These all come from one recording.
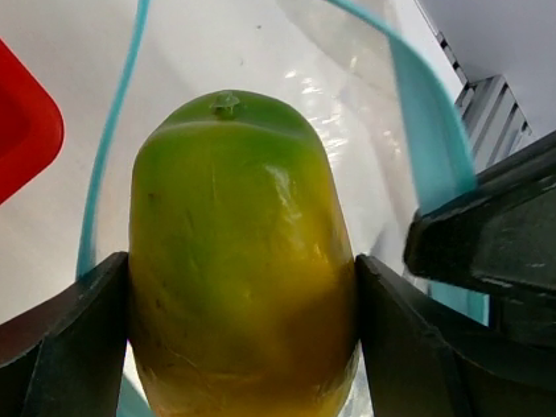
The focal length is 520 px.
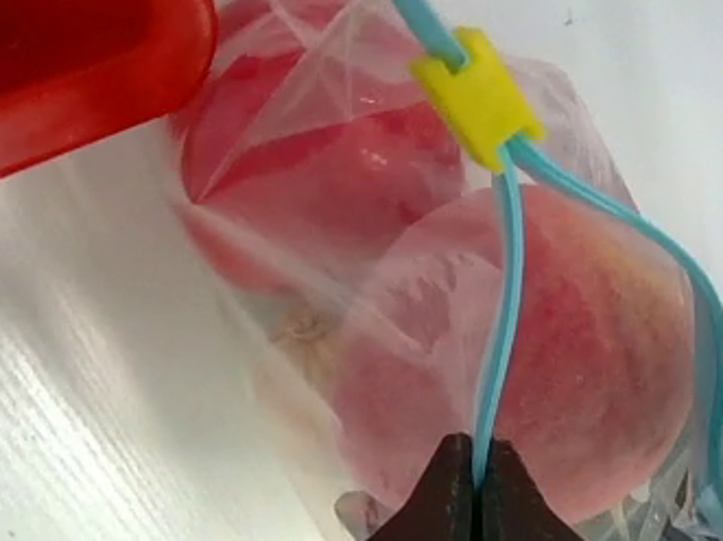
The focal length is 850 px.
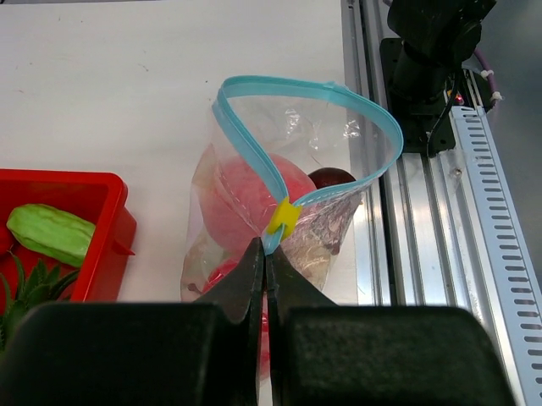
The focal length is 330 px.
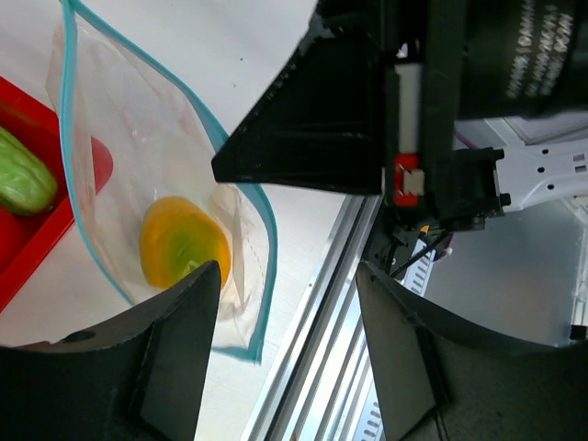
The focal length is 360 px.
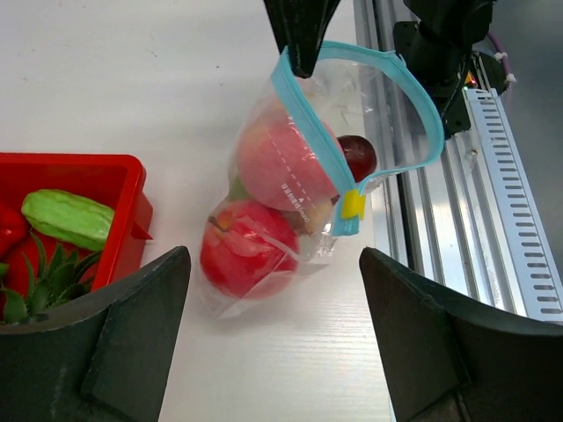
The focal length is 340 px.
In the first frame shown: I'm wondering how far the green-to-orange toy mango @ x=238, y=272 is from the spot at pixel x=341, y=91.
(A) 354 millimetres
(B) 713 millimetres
A
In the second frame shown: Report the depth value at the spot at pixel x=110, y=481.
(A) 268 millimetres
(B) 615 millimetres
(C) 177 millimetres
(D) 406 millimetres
A
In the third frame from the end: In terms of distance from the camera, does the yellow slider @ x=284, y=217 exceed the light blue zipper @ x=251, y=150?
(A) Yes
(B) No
B
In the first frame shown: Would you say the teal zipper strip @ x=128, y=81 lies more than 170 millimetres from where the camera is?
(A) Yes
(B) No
A
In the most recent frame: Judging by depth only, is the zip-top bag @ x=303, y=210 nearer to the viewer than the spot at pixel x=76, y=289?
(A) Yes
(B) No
A
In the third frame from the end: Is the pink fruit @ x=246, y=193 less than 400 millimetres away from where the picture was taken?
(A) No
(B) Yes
B
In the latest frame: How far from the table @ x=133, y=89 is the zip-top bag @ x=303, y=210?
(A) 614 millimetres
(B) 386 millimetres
B
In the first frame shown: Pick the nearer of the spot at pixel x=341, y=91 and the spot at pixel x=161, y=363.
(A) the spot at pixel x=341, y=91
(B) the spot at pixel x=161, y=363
B
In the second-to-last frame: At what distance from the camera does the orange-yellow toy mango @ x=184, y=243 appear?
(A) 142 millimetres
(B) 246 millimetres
B
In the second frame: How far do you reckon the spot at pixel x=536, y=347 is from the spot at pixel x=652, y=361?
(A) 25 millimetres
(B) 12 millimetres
A
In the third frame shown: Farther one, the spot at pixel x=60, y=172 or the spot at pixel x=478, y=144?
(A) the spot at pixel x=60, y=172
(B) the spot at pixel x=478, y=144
B
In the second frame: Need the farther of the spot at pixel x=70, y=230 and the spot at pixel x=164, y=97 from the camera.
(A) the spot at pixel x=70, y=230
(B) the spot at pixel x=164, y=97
A
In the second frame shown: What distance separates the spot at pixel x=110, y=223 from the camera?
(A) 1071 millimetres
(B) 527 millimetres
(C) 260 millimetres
C
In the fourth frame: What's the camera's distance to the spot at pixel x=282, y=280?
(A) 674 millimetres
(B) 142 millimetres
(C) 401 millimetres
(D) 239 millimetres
C
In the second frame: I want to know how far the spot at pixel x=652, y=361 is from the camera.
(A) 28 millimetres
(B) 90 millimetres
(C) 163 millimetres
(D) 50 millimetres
C
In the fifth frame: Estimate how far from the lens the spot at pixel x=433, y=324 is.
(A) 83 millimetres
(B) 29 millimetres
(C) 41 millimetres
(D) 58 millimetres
A
